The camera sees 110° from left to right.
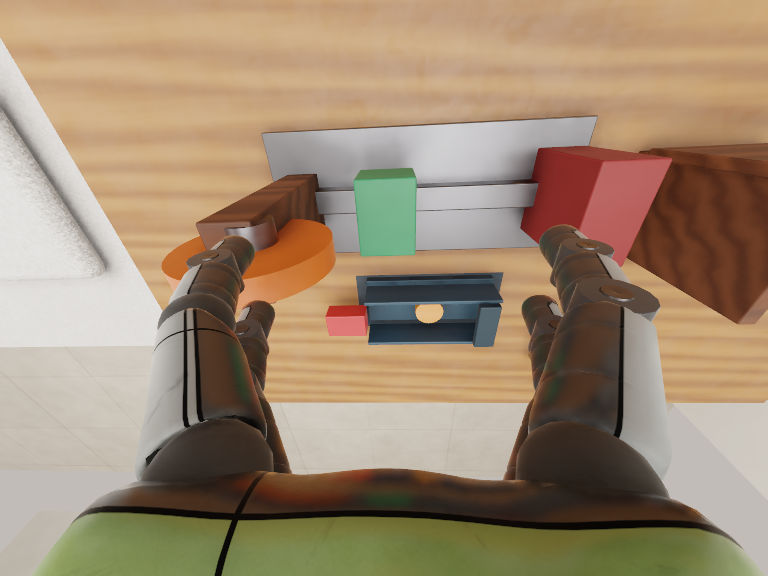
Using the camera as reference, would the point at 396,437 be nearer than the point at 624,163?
No

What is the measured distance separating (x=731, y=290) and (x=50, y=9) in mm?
727

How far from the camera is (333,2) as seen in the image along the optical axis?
0.274m

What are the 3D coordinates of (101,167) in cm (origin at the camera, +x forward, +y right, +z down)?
(36.5, -38.1, -16.2)

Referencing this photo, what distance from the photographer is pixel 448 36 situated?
28.4cm

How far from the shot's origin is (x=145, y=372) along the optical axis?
1.748 m

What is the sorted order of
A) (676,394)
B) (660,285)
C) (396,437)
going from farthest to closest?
(396,437) → (676,394) → (660,285)

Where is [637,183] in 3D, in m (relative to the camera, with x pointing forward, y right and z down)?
(0.229, 0.214, -0.088)

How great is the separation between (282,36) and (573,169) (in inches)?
12.96

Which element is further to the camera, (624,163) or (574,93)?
(574,93)

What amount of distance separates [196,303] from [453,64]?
0.356m

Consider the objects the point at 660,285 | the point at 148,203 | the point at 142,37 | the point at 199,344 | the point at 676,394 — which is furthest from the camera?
the point at 676,394

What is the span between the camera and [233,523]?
29 millimetres

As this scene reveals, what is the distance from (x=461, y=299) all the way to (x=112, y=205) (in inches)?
20.57

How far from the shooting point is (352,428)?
6.587 ft

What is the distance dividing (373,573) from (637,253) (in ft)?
1.499

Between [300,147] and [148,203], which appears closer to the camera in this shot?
[300,147]

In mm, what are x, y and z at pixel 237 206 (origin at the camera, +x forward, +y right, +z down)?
(220, -119, -66)

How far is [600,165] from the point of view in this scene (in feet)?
0.737

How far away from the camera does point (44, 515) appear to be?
3038mm

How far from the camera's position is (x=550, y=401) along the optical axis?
0.048 m

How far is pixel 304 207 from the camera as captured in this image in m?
0.296

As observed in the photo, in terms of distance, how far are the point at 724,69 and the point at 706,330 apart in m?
0.414
